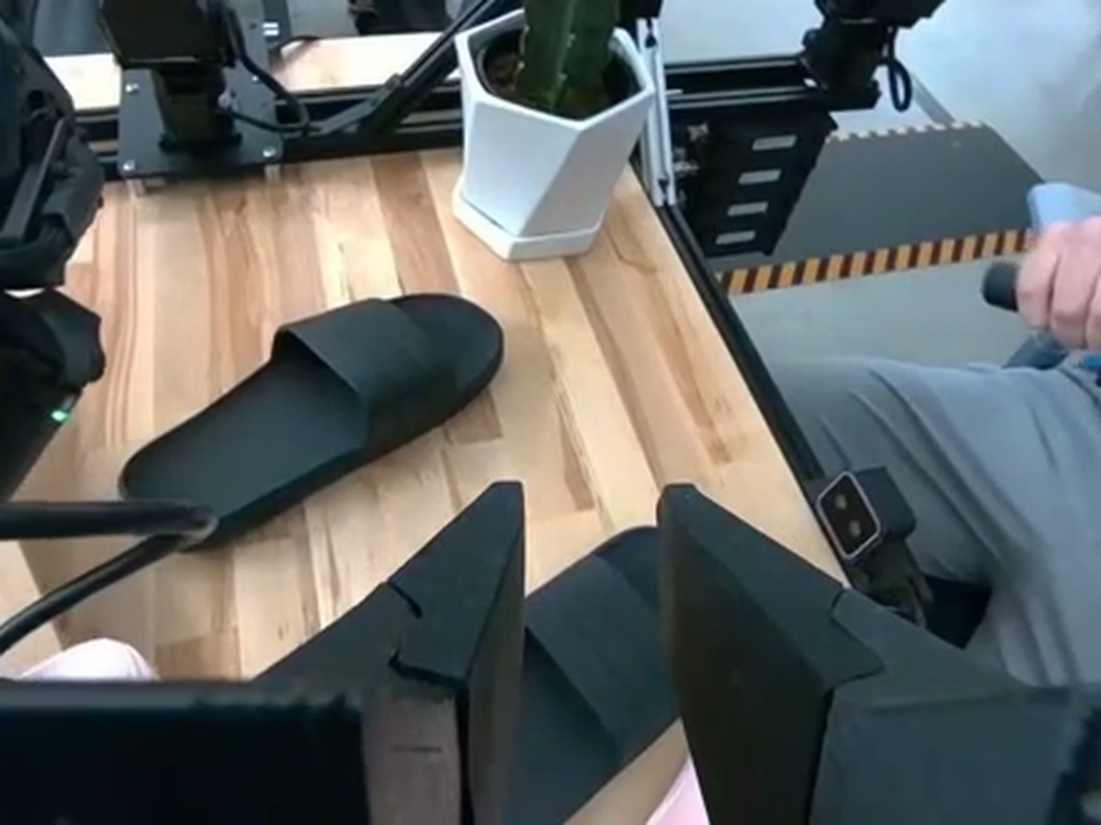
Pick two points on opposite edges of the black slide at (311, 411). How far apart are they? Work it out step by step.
True span ≈ 9.9 cm
Opposite edges: (273, 343), (346, 474)
Span in the image = √((346 − 273)² + (474 − 343)²) = 150 px
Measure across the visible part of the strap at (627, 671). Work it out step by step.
True span ≈ 9.1 cm
Opposite edges: (557, 576), (666, 724)
Span in the image = √((666 − 557)² + (724 − 576)²) = 184 px
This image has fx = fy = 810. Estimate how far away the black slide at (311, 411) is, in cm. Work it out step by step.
Depth = focal length × true span ÷ span in the image = 810 × 9.9 ÷ 150 = 53.5 cm
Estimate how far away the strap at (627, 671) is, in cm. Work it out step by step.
Depth = focal length × true span ÷ span in the image = 810 × 9.1 ÷ 184 = 40.1 cm
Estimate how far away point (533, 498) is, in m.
0.518
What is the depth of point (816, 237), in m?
2.020
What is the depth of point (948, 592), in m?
0.676
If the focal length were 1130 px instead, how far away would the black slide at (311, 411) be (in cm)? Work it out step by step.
Depth = focal length × true span ÷ span in the image = 1130 × 9.9 ÷ 150 = 74.6 cm
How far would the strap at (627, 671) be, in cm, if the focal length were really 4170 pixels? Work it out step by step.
Depth = focal length × true span ÷ span in the image = 4170 × 9.1 ÷ 184 = 206.2 cm
